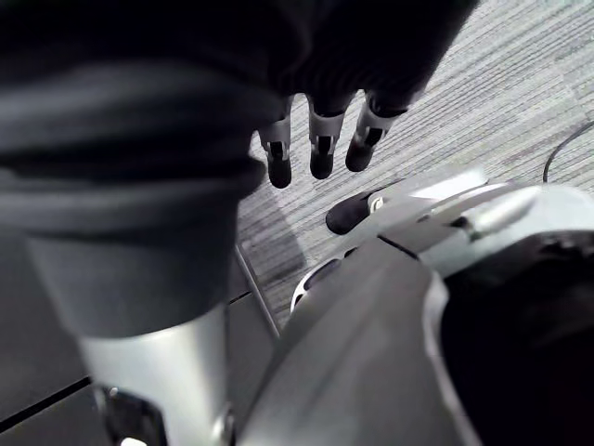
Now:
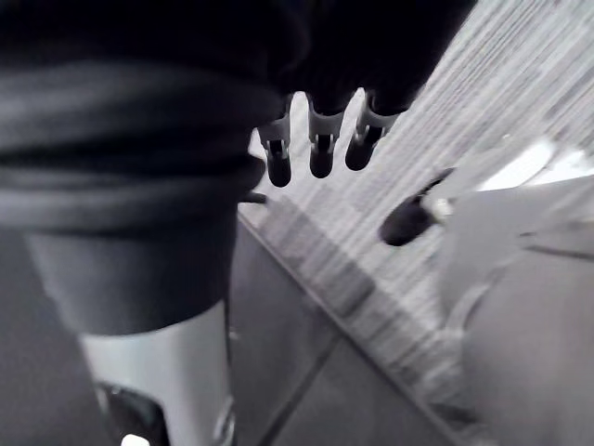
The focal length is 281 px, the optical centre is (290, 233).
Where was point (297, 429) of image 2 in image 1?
hidden
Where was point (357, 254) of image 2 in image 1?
[299, 228]
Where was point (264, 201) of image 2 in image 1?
hidden
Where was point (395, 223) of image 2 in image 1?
[341, 212]
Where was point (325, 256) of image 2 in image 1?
[270, 222]
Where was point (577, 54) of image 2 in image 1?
[555, 115]
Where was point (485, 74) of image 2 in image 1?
[472, 102]
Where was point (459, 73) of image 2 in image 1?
[451, 92]
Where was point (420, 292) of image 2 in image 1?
hidden
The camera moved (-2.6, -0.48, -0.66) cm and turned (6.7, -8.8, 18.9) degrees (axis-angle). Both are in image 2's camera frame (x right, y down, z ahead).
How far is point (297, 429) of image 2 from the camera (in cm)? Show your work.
Match in image 1: hidden, so can't triangulate
Estimated depth: about 24.0 cm
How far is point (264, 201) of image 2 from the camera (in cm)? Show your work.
Match in image 1: hidden, so can't triangulate
Estimated depth: about 73.0 cm
